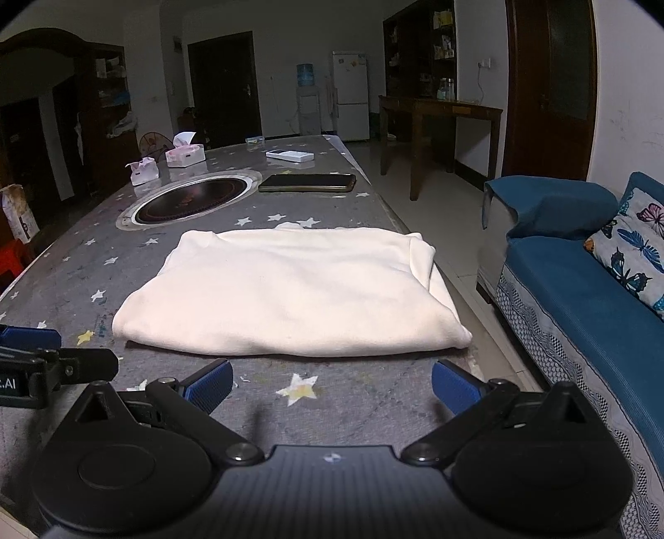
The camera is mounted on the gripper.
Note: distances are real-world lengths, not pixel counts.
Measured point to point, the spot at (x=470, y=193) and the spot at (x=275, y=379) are 105.2 in apart.
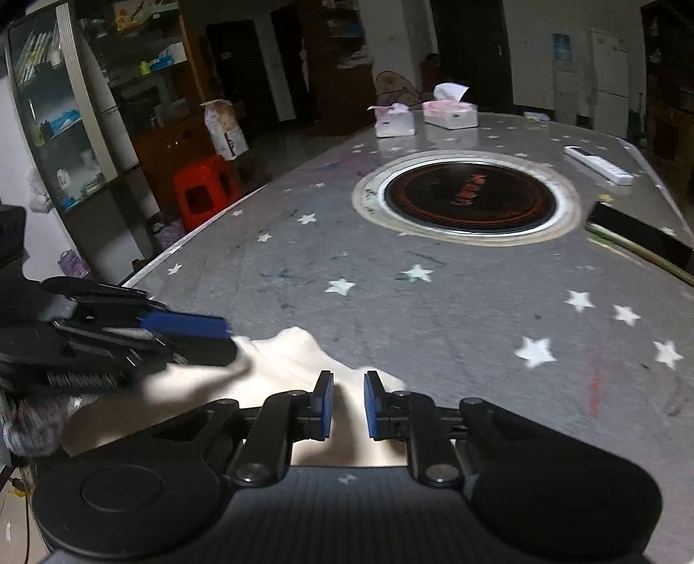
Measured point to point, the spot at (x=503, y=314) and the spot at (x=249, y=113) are 191.3 in apart.
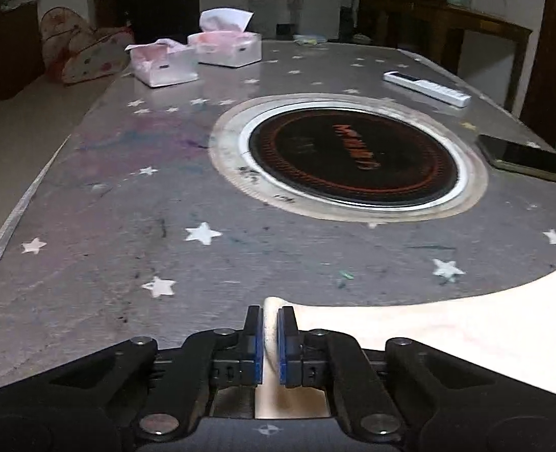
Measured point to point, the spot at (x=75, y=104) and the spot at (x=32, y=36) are 58.2 in apart.
